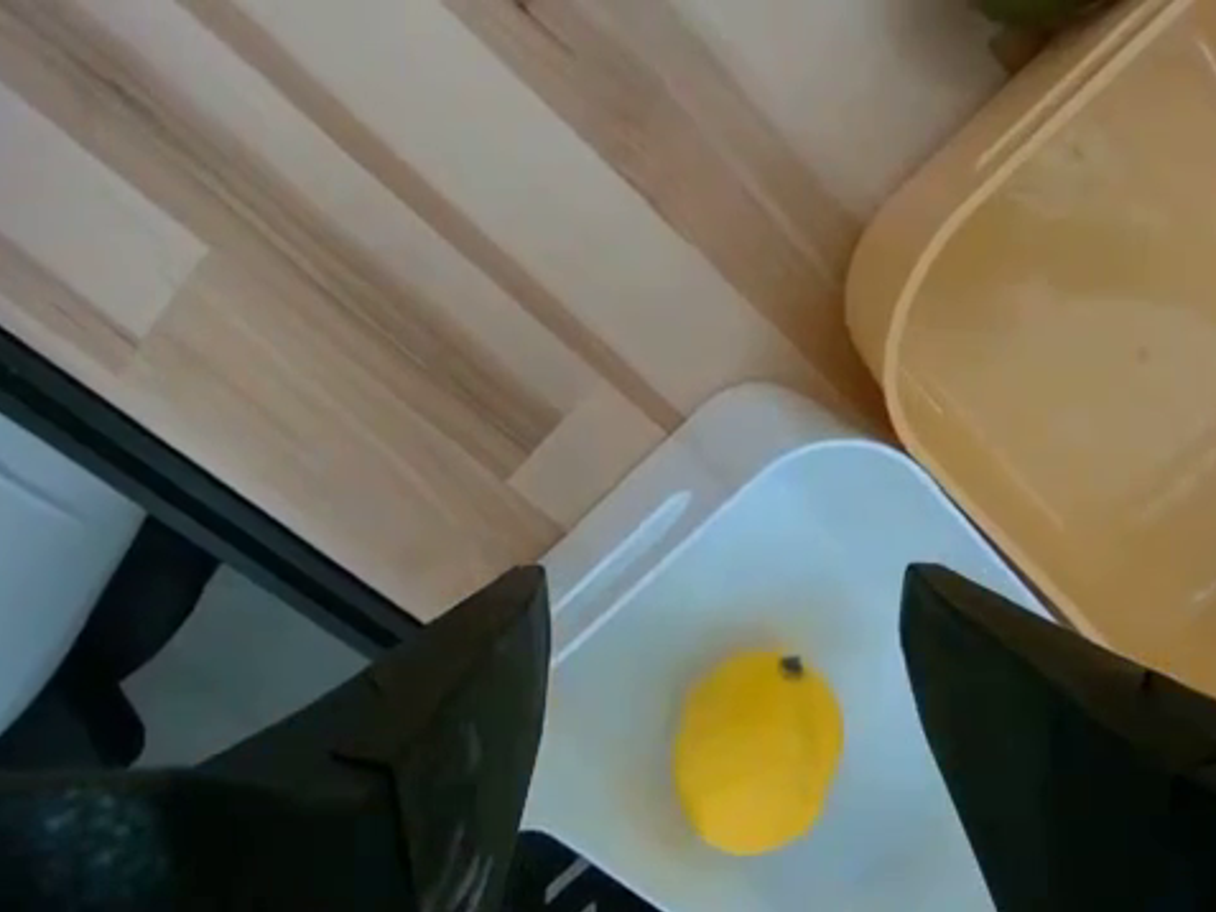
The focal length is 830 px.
Query: How wide do my fingers need to spread to hold the yellow lemon?
Result: 50 mm.
Query: What distance is the white basket from the camera at?
Result: 256 mm.
Query: Distance between the yellow lemon at (755, 747) and the white basket at (847, 510) please
Result: 76 mm.
